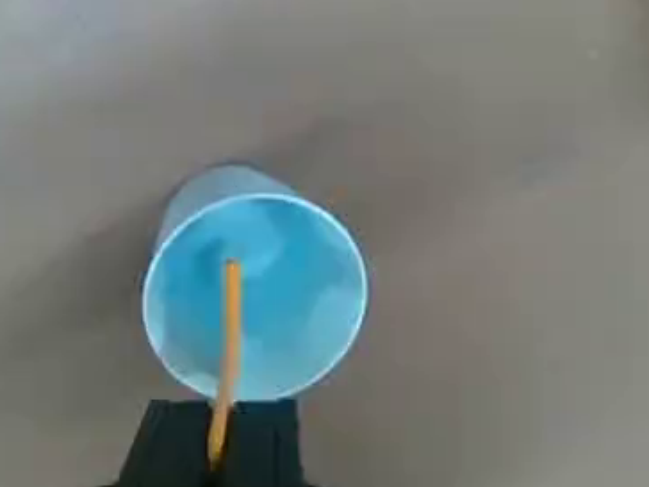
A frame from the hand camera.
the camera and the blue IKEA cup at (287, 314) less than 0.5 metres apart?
yep

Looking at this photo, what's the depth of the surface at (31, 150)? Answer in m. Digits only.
0.272

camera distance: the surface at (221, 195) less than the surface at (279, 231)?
yep

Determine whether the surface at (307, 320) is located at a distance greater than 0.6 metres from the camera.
nope

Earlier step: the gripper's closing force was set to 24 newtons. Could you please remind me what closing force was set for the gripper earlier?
24 newtons

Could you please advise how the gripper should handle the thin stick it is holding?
Grip it gently but firmly.

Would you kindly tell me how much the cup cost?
I can't tell from the photo.

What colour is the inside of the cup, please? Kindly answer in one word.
Blue

